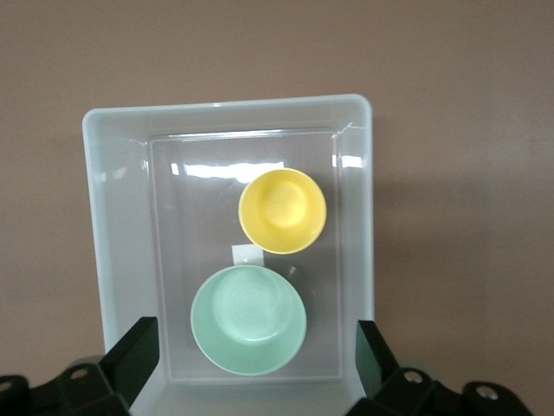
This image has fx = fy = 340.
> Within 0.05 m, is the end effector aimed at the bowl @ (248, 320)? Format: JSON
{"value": false}
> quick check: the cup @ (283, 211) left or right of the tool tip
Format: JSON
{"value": "right"}
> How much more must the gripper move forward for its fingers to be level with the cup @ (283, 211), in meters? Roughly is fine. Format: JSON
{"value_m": 0.22}
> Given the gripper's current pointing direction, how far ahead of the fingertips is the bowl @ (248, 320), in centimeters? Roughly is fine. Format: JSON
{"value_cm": 23}
